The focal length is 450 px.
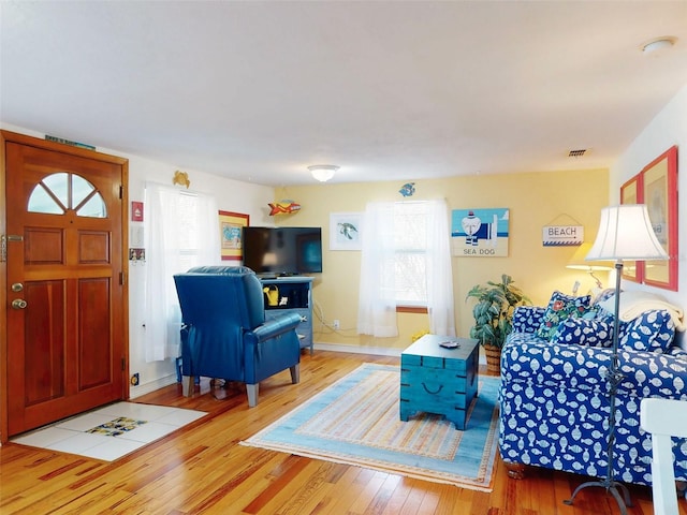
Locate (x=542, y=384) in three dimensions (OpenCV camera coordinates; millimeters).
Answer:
(1053, 673, 2389)

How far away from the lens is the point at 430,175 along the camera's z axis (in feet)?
17.0

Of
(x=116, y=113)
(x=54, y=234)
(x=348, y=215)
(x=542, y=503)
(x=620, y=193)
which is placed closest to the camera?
(x=542, y=503)

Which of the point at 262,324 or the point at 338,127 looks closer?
the point at 338,127

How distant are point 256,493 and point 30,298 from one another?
2138mm

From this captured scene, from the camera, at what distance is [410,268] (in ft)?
18.2

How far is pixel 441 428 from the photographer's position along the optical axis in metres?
3.27

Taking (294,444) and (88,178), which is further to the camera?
(88,178)

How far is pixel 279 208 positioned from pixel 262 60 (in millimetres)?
3837

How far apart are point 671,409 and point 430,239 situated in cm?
437

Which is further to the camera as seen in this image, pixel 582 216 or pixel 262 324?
pixel 582 216

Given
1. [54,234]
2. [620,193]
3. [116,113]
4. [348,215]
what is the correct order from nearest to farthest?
[116,113]
[54,234]
[620,193]
[348,215]

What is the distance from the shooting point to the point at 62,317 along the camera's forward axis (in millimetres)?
3404

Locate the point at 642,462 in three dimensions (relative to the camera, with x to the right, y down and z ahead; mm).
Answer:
(1489, 1024, 2250)

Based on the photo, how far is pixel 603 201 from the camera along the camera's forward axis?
15.5 feet

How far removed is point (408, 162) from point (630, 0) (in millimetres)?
2899

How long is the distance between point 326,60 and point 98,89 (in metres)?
1.28

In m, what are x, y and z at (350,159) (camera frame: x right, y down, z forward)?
(0.07, -0.93, 4.25)

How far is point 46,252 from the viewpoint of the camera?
329 cm

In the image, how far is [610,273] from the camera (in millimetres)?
4594

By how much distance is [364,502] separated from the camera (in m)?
2.31

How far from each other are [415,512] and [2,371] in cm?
277

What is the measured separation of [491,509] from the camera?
2.25 m
